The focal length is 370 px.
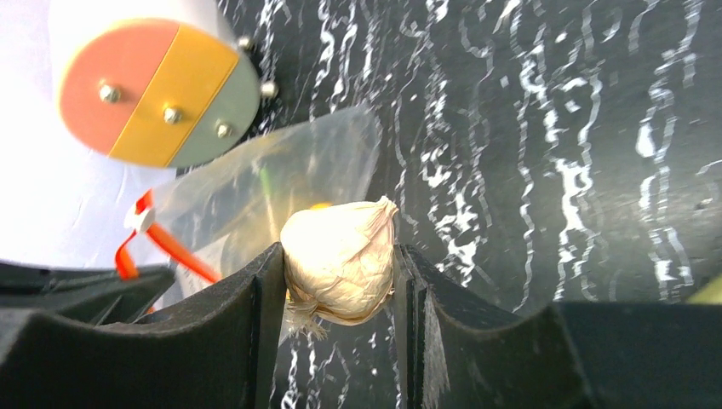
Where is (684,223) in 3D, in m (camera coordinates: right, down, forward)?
(0.239, 0.011, 0.270)

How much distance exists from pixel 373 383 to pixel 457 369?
392 mm

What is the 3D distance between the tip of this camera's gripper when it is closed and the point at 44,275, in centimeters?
24.3

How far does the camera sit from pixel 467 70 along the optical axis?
15.23 inches

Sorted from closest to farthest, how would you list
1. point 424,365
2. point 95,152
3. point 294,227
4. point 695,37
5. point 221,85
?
point 424,365, point 294,227, point 695,37, point 221,85, point 95,152

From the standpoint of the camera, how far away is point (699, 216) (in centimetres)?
26.5

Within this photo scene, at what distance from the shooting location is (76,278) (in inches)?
10.30

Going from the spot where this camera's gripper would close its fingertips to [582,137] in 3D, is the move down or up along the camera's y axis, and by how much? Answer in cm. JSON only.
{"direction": "up", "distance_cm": 7.8}

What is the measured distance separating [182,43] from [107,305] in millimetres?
307

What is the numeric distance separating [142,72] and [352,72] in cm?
25.3

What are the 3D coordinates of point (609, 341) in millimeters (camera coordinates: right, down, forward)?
(22, 12, 32)

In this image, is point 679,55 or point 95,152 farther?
point 95,152

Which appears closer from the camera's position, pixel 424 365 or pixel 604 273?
pixel 424 365

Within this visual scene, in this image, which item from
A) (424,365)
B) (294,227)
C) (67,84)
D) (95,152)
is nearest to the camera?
(424,365)

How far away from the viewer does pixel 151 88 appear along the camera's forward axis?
449 millimetres

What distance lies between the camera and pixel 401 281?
0.123 meters

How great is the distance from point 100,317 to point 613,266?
0.394 m

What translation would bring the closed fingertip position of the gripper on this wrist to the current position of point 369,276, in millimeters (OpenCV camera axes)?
(11, 7, -20)

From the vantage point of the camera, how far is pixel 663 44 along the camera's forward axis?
0.289m

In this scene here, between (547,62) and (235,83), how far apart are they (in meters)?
0.381

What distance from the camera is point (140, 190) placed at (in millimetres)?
718

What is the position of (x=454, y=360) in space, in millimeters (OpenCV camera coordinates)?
(16, 26, 62)

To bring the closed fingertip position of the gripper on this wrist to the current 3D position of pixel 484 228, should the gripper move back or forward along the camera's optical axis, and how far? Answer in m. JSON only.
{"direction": "forward", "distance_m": 0.209}

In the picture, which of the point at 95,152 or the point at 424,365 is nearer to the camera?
the point at 424,365

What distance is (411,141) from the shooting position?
0.418 m

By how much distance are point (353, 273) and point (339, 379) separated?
366 millimetres

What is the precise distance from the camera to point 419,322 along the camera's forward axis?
9.4cm
